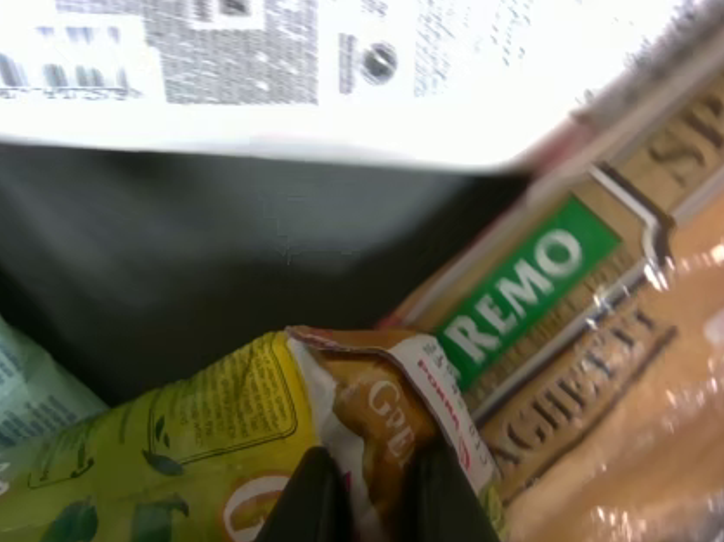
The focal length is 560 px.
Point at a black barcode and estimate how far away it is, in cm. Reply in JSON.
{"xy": [77, 63], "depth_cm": 9.9}
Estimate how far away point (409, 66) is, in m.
0.108
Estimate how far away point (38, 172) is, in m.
0.144
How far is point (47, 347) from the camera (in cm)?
15.1
